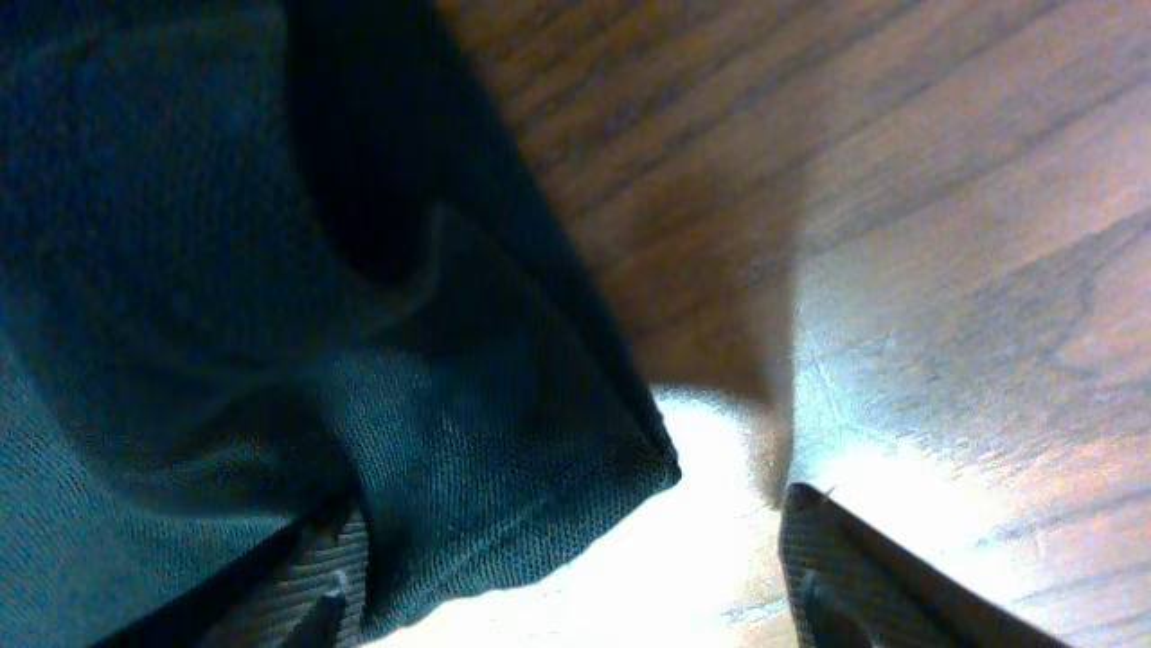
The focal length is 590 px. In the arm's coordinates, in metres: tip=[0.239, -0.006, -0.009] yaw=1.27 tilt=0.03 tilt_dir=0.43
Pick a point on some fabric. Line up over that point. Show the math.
Fabric: at (258, 369)
Going straight down, the gripper lands at: (569, 535)
Error right in the picture ≈ -0.044 m
Error up in the picture ≈ 0.030 m
Picture right, in the arm's axes = (cos(yaw), sin(yaw)) = (cos(1.27), sin(1.27)) = (0.296, 0.955)
Picture up, in the arm's axes = (-sin(yaw), cos(yaw)) = (-0.955, 0.296)
Move = error right × picture right + error up × picture up = -0.044 × (0.296, 0.955) + 0.030 × (-0.955, 0.296) = (-0.042, -0.033) m
New position = tip + move = (0.239, -0.006) + (-0.042, -0.033) = (0.197, -0.039) m
Distance to move = √((-0.042)² + (-0.033)²) = 0.053 m
Lined up already (within 0.02 m)? 0.053 ≥ 0.02, so no
